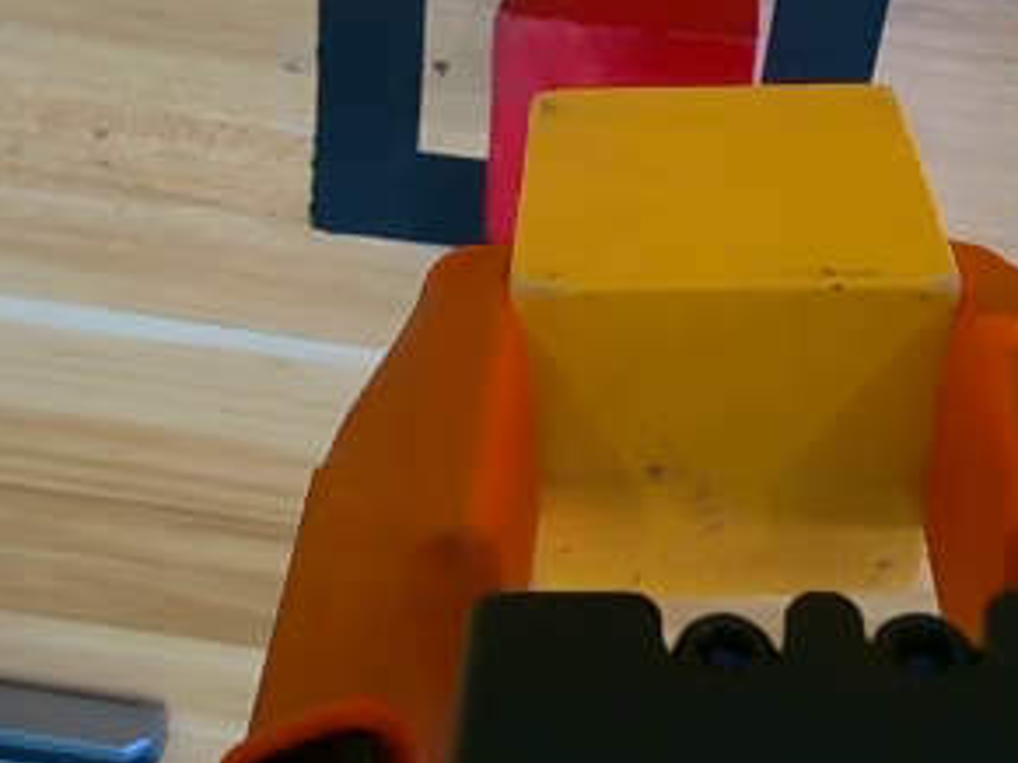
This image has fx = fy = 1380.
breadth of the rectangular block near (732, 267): 0.039 m
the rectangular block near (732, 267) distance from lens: 0.128 m
